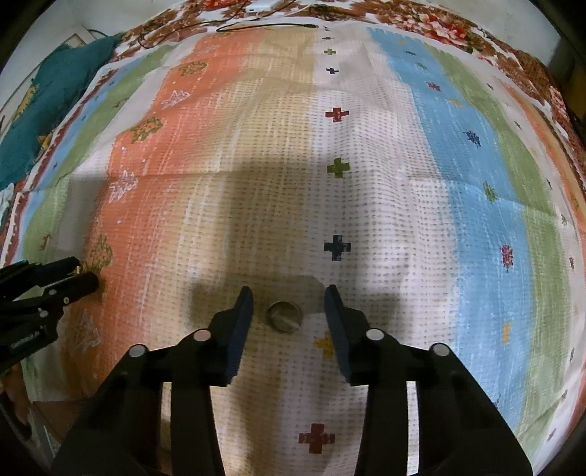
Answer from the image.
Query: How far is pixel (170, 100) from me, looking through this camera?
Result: Estimated at 21 centimetres.
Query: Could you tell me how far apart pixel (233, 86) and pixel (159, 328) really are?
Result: Roughly 24 centimetres in a straight line.
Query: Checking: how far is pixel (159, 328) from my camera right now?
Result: That's 12 centimetres.
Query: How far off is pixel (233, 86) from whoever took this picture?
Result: About 20 centimetres from the camera.
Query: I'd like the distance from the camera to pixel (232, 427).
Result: Around 9 centimetres.
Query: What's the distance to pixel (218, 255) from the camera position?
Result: About 14 centimetres from the camera.
